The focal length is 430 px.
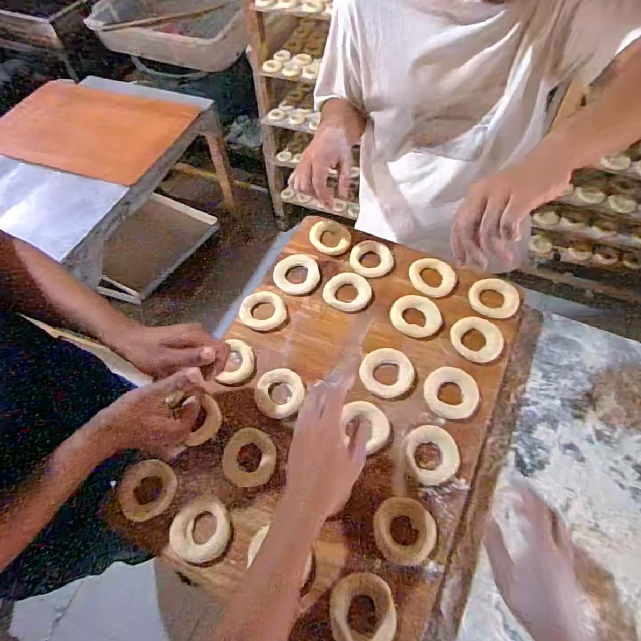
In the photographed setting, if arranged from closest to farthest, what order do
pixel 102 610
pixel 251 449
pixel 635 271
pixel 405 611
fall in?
pixel 405 611
pixel 251 449
pixel 102 610
pixel 635 271

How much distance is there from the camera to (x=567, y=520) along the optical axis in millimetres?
566

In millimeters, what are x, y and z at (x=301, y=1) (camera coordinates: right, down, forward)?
(-62, -1038, 1389)

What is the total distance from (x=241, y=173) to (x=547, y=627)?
202.5 cm

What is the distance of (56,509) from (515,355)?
2.287 ft

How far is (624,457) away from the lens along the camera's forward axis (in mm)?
637

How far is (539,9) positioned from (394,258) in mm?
424

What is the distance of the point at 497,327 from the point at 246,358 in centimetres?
40.9

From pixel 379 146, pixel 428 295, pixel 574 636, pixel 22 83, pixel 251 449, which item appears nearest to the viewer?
pixel 574 636

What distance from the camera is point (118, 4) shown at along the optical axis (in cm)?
196.7

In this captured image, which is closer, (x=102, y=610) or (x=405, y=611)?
(x=405, y=611)

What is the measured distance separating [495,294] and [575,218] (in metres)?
1.069

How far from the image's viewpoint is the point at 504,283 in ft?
2.412

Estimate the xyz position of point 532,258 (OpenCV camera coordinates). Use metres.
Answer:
(0.837, -0.243, 1.686)

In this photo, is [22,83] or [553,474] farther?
[22,83]

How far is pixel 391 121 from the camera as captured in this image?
84.7 cm

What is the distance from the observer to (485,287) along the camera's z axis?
73.9 cm

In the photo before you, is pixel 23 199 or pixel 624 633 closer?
pixel 624 633

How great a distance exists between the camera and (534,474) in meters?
0.629

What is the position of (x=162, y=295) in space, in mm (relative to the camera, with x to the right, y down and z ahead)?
(-667, -106, 1805)

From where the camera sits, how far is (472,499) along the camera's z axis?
61.0cm

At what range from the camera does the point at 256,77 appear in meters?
1.644

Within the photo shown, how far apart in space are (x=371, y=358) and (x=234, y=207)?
154.7 centimetres
